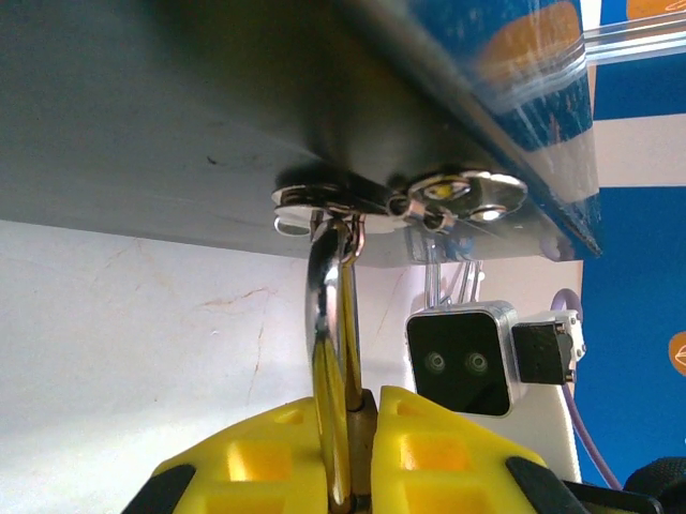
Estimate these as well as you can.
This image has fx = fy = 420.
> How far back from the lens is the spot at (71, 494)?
Around 0.121 m.
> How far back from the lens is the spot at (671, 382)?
Around 0.536 m.
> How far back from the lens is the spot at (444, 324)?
Around 0.172 m.
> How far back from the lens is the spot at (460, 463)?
Around 0.066 m.
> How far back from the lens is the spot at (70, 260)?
Around 0.117 m.
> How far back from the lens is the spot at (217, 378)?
Around 0.168 m.
